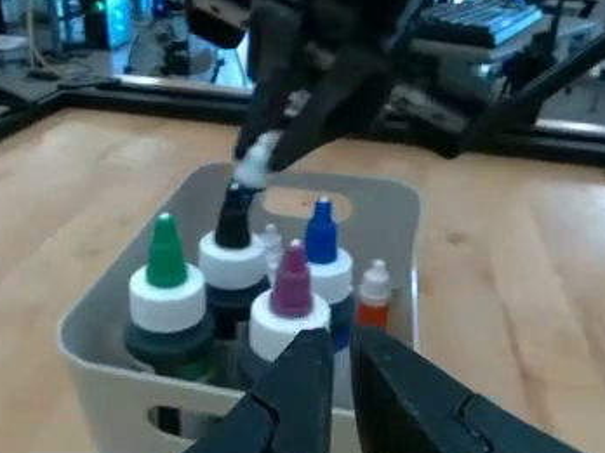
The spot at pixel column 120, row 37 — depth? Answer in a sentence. Relative to the camera, the spot at pixel column 120, row 37 sits at a depth of 445.2 centimeters.
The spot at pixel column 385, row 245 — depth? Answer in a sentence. Relative to the camera, the spot at pixel column 385, row 245 sits at a depth of 34.8 centimeters.
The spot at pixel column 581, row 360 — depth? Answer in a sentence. Relative to the camera, the spot at pixel column 581, row 360 sits at a depth of 33.6 centimeters.
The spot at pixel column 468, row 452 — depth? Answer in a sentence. Relative to the camera, the spot at pixel column 468, row 452 sits at a depth of 6.0 centimeters.
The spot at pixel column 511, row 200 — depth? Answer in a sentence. Relative to the camera, the spot at pixel column 511, row 200 sits at a depth of 53.8 centimeters.
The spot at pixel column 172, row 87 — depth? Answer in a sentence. Relative to the camera, the spot at pixel column 172, row 87 sits at a depth of 74.4 centimeters.
